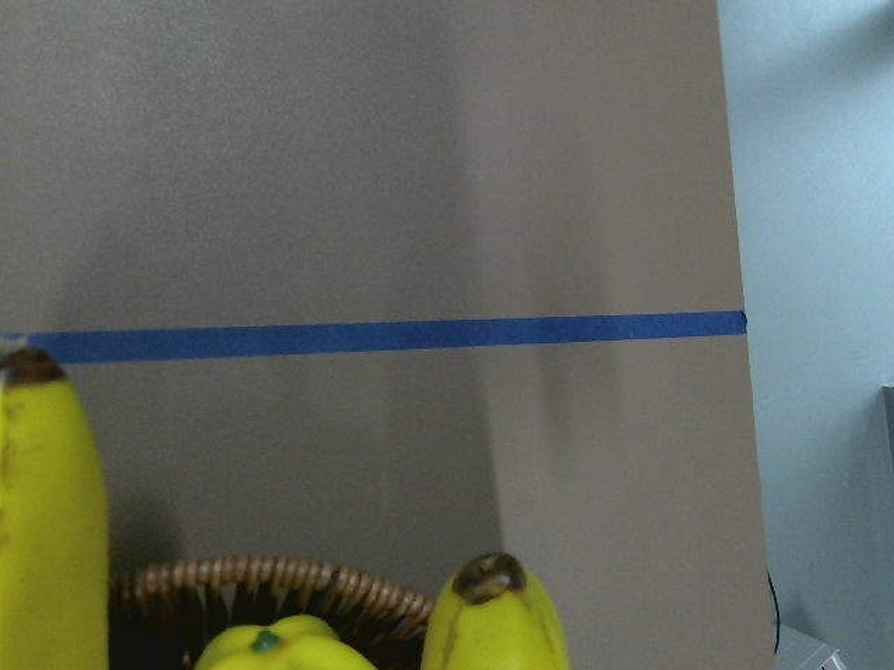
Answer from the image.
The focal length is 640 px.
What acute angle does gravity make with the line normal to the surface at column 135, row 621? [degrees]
42
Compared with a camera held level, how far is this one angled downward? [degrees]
74
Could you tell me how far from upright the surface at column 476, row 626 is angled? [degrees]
53
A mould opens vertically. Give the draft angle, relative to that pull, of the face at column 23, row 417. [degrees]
57
